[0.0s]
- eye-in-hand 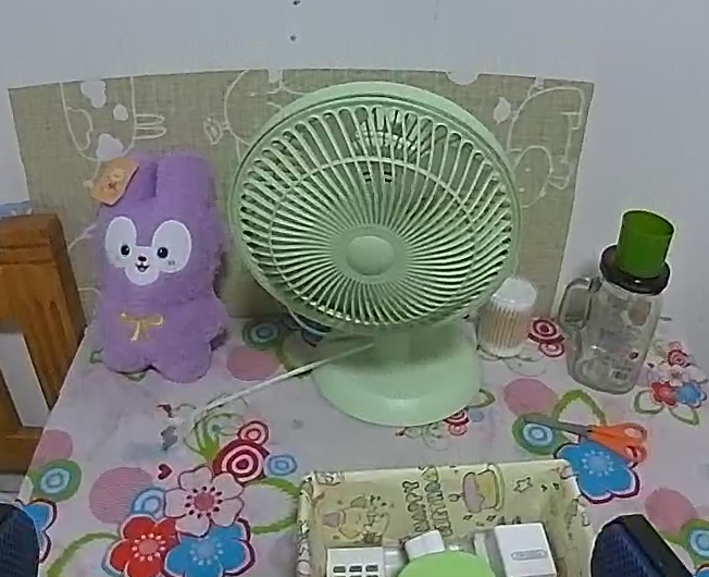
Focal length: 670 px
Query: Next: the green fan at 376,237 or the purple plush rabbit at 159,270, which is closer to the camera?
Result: the green fan
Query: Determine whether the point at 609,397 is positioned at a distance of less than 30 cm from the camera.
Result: no
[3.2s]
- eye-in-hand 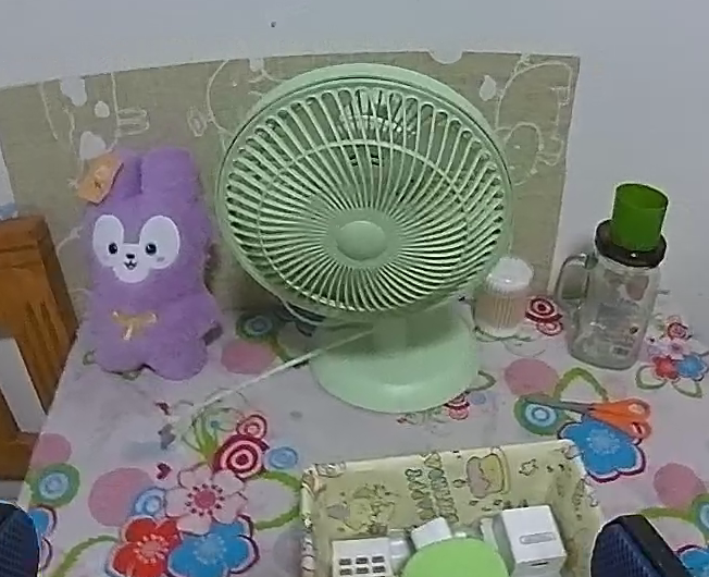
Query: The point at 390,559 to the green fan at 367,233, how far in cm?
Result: 23.4 cm
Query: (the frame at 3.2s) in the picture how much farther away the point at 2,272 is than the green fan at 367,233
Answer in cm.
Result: 19.0 cm
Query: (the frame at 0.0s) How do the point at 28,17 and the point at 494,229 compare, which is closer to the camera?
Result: the point at 494,229
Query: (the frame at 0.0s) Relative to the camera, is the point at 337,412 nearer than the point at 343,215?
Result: no
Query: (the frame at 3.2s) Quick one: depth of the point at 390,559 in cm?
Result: 45.6 cm
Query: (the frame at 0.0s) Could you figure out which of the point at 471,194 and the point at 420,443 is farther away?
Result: the point at 420,443
